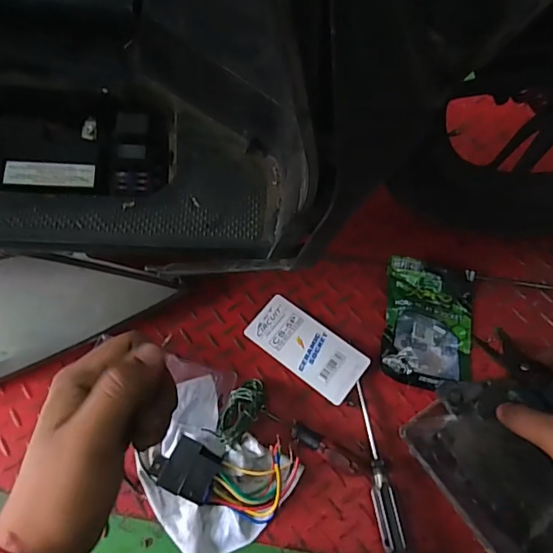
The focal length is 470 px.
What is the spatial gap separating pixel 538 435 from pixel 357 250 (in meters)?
0.344

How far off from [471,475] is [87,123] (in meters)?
0.460

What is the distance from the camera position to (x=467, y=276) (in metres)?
0.617

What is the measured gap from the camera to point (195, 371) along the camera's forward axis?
0.577 meters

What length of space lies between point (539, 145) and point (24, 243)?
1.688 ft

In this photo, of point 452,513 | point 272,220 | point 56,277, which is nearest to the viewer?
point 272,220

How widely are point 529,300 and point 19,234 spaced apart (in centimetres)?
58.3

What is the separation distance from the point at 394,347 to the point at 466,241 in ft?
0.634

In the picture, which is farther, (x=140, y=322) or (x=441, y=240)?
(x=441, y=240)

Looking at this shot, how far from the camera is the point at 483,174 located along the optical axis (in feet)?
1.874

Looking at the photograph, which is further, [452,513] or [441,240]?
[441,240]

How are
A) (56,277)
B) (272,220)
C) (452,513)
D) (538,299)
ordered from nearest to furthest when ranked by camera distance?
1. (272,220)
2. (452,513)
3. (56,277)
4. (538,299)

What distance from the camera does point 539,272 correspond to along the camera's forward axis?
2.112 ft

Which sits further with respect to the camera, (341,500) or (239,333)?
(239,333)

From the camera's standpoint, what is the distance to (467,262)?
2.142 ft

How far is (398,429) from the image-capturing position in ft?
1.773

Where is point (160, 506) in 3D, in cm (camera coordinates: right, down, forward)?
(-12.5, 24.8, 51.1)

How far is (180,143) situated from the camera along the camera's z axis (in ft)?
1.261

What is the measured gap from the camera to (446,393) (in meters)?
0.453

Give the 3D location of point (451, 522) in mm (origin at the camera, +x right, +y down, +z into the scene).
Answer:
(185, 261, 502)

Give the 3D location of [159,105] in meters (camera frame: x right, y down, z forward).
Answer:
(-0.102, -0.148, 0.410)

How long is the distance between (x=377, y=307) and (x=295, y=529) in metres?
0.274

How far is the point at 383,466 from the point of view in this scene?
0.513 meters
